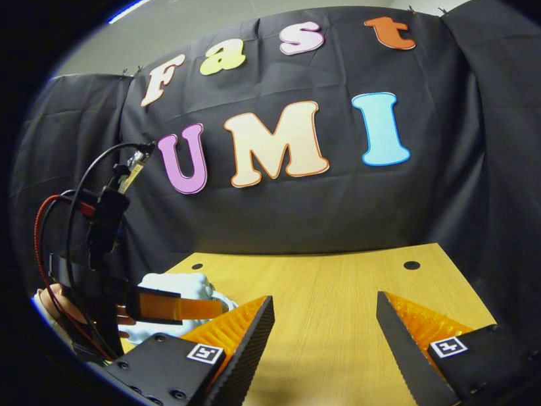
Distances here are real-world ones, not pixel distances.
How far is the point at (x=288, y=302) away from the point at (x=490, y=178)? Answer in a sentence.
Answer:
The straight-line distance between the point at (x=288, y=302) and the point at (x=490, y=178) is 88.5 cm.
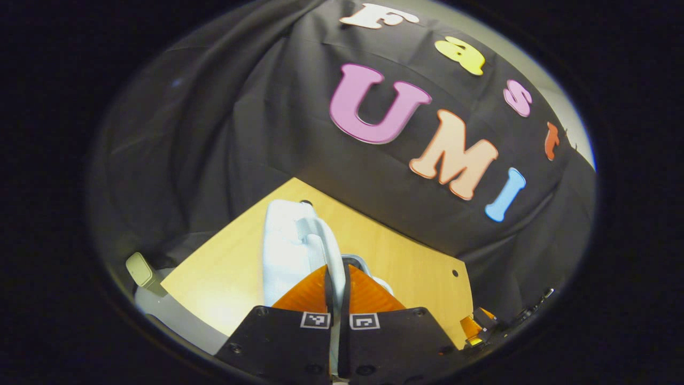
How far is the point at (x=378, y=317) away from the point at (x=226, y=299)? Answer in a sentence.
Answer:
The straight-line distance between the point at (x=378, y=317) and the point at (x=226, y=299) is 42.5 cm.
